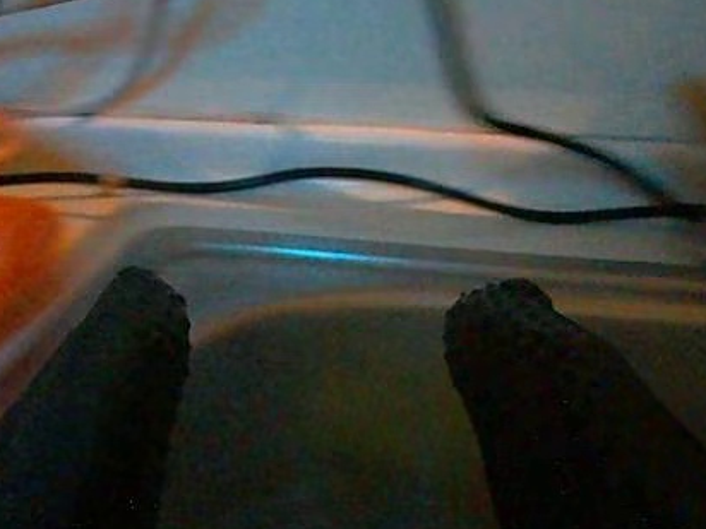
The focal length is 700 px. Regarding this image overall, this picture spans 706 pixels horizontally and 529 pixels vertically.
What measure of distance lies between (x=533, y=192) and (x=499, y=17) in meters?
0.082

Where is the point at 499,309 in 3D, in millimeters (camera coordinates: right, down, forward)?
(20, 6, 96)

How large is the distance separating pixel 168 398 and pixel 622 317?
22.8 centimetres

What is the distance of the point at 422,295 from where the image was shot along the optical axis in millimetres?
276

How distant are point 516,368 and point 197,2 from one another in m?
0.289

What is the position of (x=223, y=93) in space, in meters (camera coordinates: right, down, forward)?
(-0.067, -0.089, 0.349)

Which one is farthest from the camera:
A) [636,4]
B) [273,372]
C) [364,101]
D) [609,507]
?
[364,101]

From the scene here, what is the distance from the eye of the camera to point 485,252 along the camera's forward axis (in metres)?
0.303

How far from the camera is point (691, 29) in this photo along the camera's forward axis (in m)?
0.304

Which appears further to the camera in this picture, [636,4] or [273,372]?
[636,4]

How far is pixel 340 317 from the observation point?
270mm

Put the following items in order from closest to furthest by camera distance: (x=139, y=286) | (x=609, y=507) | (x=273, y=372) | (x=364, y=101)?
(x=609, y=507) → (x=139, y=286) → (x=273, y=372) → (x=364, y=101)

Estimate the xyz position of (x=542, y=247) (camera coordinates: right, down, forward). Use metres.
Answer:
(0.083, -0.008, 0.313)

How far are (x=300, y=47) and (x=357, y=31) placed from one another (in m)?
0.029

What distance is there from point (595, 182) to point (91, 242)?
0.232m

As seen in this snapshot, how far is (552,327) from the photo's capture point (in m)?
0.088

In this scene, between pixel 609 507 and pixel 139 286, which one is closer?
pixel 609 507

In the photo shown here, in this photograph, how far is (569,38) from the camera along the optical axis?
31.1 centimetres

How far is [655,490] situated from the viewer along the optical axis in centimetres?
6.6

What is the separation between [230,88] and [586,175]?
0.179 meters

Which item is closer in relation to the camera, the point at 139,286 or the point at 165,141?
the point at 139,286

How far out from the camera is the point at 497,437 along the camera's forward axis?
9.3 cm

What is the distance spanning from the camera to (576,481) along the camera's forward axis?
7.4cm
